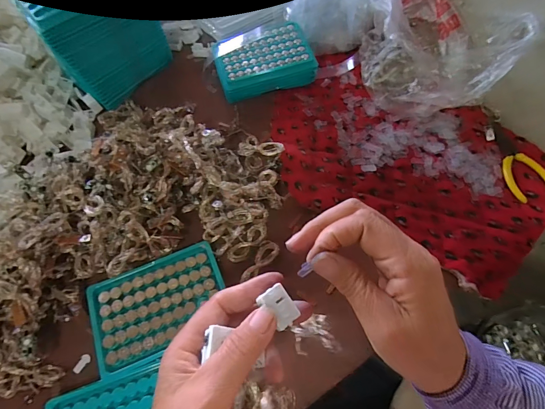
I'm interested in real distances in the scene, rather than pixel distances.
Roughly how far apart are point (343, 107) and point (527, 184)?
0.24 metres

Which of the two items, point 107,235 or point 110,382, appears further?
point 107,235

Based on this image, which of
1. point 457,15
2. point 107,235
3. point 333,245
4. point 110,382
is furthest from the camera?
point 457,15

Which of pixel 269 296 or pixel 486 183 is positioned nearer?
pixel 269 296

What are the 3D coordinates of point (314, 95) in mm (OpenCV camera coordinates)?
(59, -154, 481)

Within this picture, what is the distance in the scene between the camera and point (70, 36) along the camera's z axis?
0.41m

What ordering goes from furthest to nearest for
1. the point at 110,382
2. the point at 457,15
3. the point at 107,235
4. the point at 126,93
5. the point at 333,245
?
1. the point at 126,93
2. the point at 457,15
3. the point at 107,235
4. the point at 110,382
5. the point at 333,245

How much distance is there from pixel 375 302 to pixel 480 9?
388 mm

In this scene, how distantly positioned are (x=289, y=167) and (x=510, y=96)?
29.2 centimetres

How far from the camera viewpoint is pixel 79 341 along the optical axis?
33.8 centimetres

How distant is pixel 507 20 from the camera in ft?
1.24

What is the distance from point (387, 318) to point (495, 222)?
25.8cm

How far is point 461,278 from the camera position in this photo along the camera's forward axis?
1.159ft

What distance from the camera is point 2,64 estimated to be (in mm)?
440

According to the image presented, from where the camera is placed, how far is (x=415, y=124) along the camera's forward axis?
449mm

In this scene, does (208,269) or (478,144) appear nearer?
(208,269)

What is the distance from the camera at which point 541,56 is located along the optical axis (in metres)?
0.38

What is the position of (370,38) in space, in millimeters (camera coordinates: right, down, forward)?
(142, -240, 493)

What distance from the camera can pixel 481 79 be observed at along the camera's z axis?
0.39m

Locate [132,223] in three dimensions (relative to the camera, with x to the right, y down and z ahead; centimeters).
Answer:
(-14.7, 1.9, 35.6)

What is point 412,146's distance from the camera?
43.3cm

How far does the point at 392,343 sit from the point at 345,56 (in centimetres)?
44.4

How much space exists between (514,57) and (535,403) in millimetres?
332
